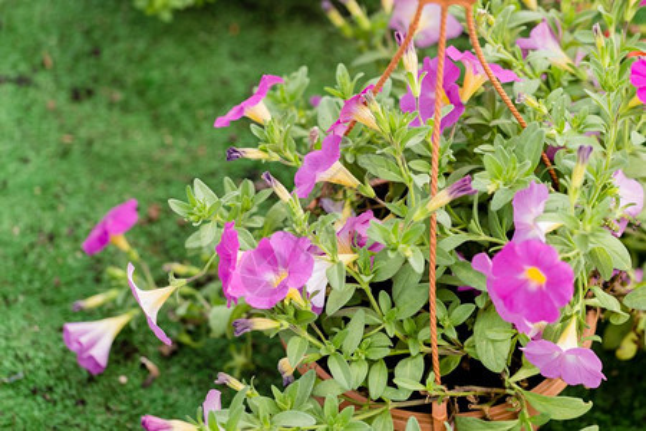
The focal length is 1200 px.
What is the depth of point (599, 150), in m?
0.906
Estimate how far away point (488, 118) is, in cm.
95.9
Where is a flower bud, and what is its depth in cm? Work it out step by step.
Location: (254, 325)
Edges: (234, 326), (279, 322)
Size in pixels = √((279 − 234)² + (326 − 322)²) = 45 px
Physical size ≈ 3.2 cm
Distance from the camera = focal length × physical size / size in pixels = 1200 × 3.2 / 45 = 85.3 cm
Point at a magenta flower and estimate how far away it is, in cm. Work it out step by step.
Location: (527, 282)
Edges: (475, 256), (566, 303)
Size in pixels = √((566 − 475)² + (303 − 256)²) = 102 px
Physical size ≈ 6.6 cm
Distance from the camera = focal length × physical size / size in pixels = 1200 × 6.6 / 102 = 77.6 cm
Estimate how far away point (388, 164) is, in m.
0.906
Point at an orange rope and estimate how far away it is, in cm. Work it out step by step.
Location: (500, 88)
Edges: (465, 6), (557, 188)
Size in pixels = √((557 − 465)² + (188 − 6)²) = 204 px
Physical size ≈ 14.0 cm
Distance from the camera = focal length × physical size / size in pixels = 1200 × 14.0 / 204 = 82.4 cm
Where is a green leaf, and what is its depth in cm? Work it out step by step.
Location: (557, 405)
Edges: (526, 398), (587, 410)
Size in pixels = √((587 − 526)² + (410 − 398)²) = 62 px
Physical size ≈ 4.5 cm
Distance from the camera = focal length × physical size / size in pixels = 1200 × 4.5 / 62 = 87.1 cm
